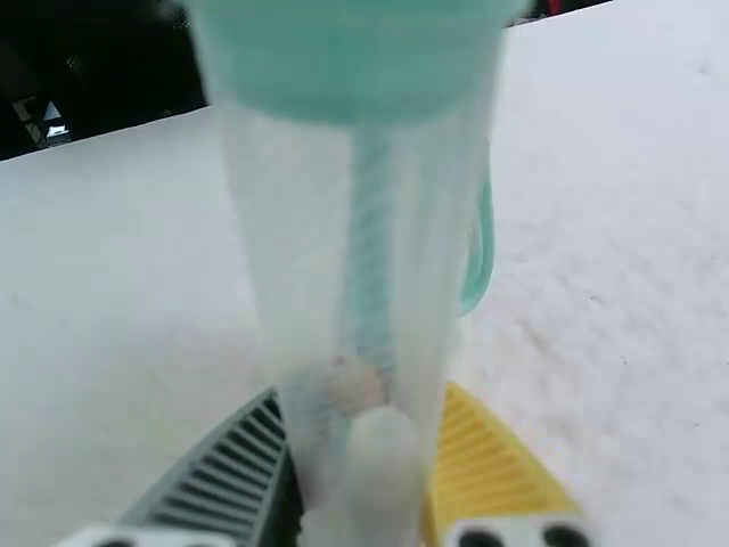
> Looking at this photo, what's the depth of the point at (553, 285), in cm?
29.8 centimetres
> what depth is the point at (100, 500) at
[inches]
9.0 inches
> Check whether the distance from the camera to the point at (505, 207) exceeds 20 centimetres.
Yes
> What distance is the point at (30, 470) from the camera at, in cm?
24.0 centimetres
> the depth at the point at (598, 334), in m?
0.273 metres
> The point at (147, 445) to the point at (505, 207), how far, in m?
0.254 metres
